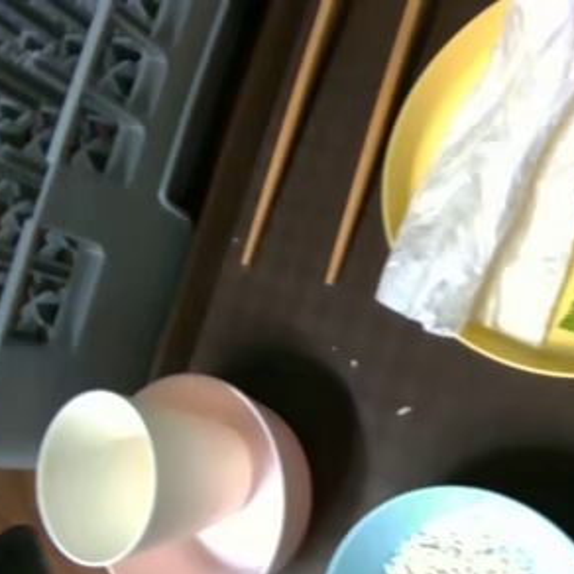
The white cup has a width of 6.2 cm.
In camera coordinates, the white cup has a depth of 32.9 cm.
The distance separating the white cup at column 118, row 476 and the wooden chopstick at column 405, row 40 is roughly 26.9 cm.
